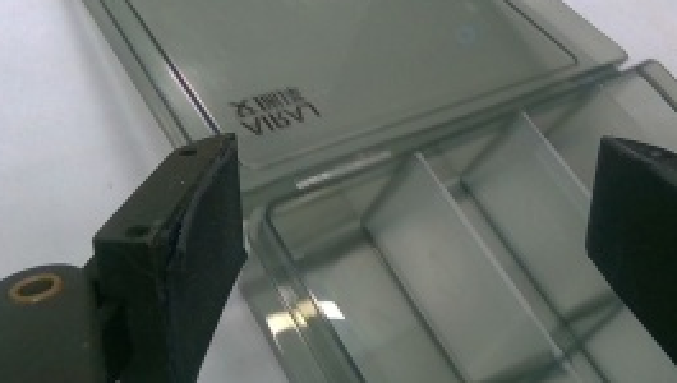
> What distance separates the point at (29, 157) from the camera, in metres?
0.159 m
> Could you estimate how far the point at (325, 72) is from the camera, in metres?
0.217 m
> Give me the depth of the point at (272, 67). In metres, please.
0.208 m
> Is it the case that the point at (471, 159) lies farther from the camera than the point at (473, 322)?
yes
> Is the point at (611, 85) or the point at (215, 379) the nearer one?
the point at (215, 379)
